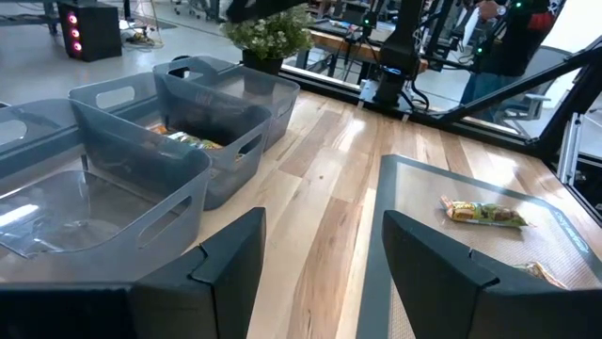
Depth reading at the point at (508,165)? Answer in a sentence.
Measured from the camera, the point at (508,165) is 23.4 inches away.
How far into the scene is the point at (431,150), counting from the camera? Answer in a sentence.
The camera is separated from the point at (431,150) by 23.1 inches.
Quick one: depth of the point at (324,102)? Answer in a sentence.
From the lens, the point at (324,102) is about 27.7 inches away.
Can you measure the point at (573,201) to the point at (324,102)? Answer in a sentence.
The direct distance between the point at (573,201) and the point at (324,102) works out to 19.7 inches.
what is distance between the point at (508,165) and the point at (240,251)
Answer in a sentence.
The distance of the point at (508,165) from the point at (240,251) is about 26.4 inches.
